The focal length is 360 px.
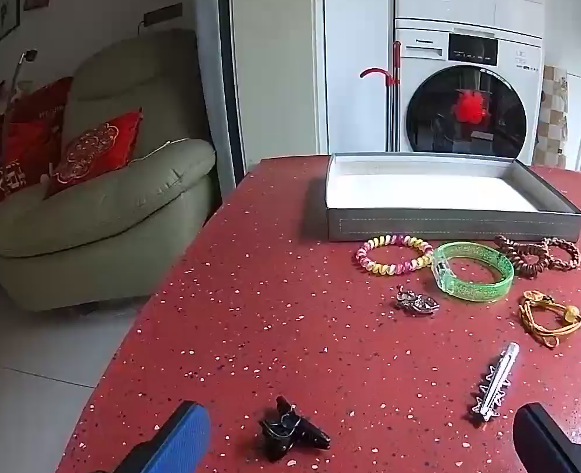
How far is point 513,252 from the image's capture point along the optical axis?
0.29 metres

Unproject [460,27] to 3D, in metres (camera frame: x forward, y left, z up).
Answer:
(1.091, -0.576, 0.820)

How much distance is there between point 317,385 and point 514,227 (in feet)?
0.88

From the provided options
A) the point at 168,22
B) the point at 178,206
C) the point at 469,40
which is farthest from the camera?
the point at 168,22

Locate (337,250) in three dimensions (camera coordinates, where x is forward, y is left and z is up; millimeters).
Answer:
(351, -45, -14)

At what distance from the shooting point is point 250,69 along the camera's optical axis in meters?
1.08

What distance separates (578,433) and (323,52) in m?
1.39

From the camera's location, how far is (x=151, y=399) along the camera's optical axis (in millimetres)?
218

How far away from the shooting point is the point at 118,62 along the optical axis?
4.782 feet

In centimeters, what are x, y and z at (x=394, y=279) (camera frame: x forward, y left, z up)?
(29.7, -8.8, -3.6)

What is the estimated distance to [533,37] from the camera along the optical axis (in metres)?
1.02

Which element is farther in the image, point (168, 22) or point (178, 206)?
point (168, 22)

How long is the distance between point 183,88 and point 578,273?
1.51 m

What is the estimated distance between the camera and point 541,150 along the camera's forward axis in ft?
4.15

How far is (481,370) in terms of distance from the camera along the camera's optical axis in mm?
197

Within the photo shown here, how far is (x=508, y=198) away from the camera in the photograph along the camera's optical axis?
1.390ft

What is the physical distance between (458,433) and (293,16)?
113.7cm

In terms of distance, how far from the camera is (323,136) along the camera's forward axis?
1.25 meters

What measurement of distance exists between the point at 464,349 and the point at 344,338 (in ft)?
0.28

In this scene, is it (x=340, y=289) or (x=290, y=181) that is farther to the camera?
(x=290, y=181)

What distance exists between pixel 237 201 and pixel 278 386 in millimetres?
330

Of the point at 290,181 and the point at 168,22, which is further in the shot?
the point at 168,22

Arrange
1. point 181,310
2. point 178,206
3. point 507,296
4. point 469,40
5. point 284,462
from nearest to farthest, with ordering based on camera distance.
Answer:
point 284,462 → point 507,296 → point 181,310 → point 178,206 → point 469,40
